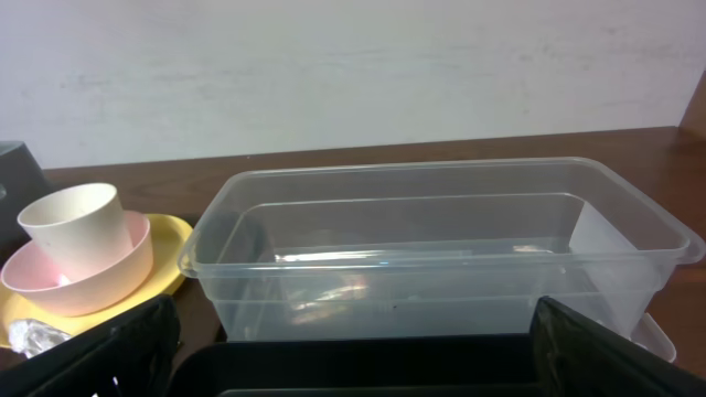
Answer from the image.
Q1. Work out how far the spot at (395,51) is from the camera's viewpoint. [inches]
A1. 22.1

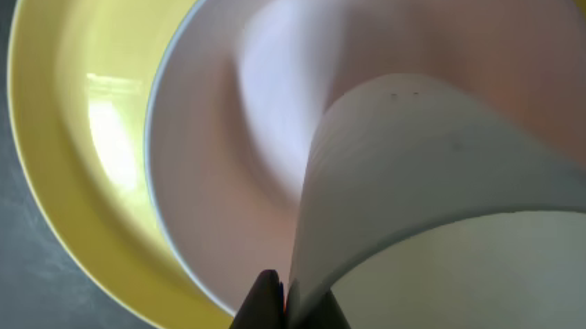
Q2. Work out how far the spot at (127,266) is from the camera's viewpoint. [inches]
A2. 6.6

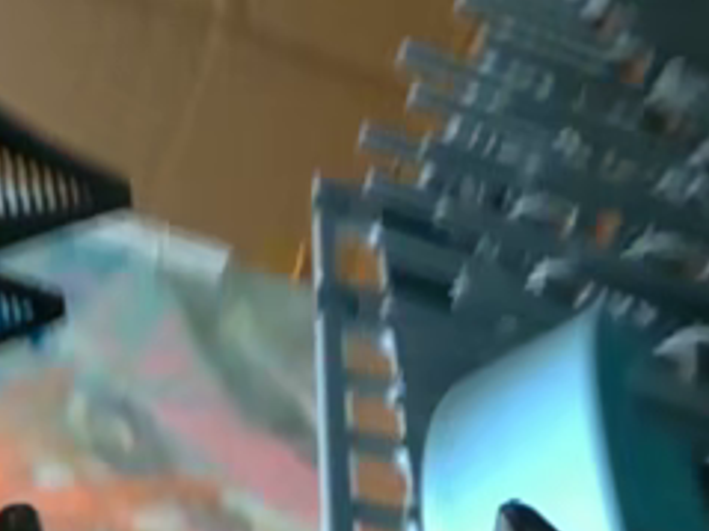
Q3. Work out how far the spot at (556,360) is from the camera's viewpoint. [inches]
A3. 9.4

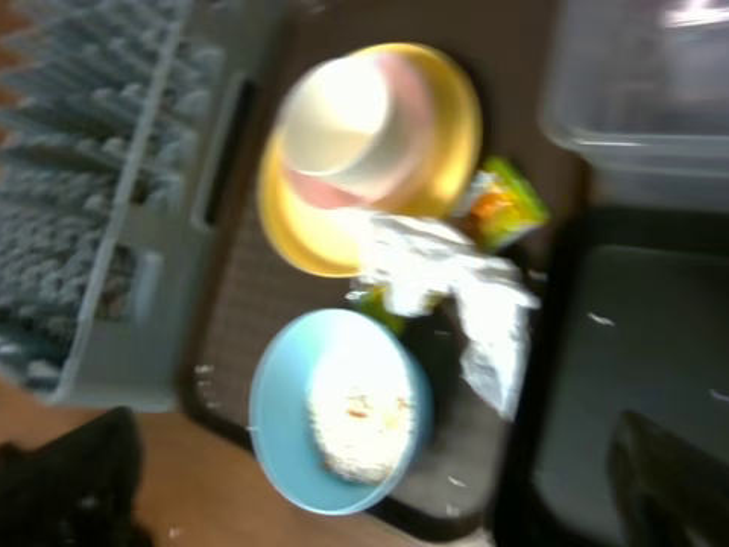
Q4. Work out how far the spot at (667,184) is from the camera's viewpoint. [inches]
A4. 9.2

